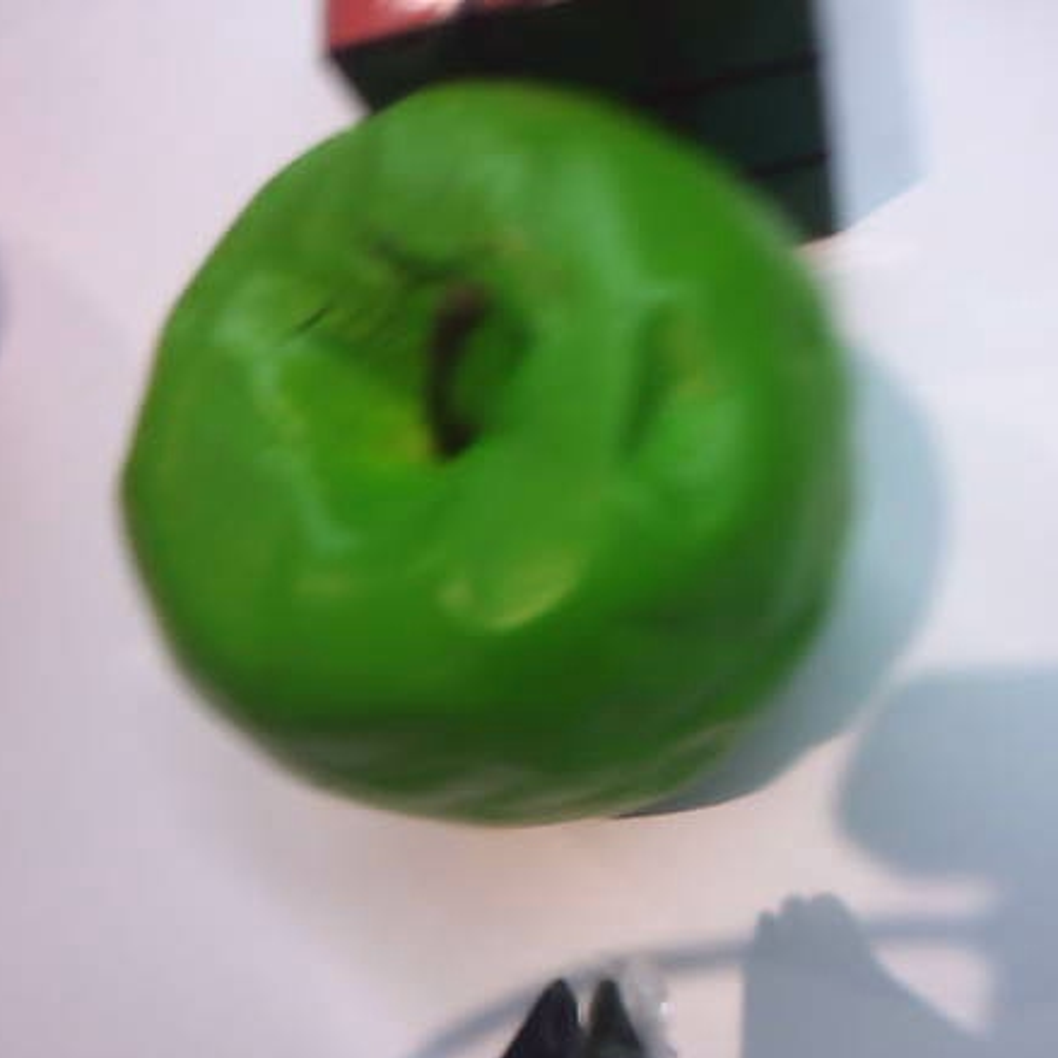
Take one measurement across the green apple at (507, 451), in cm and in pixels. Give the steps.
Real size ≈ 7.4 cm
Opposite edges: (408, 812), (604, 101)
Apparent size = √((604 − 408)² + (812 − 101)²) = 738 px
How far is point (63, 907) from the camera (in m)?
0.17
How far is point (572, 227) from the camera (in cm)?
9.9
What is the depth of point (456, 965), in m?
0.16
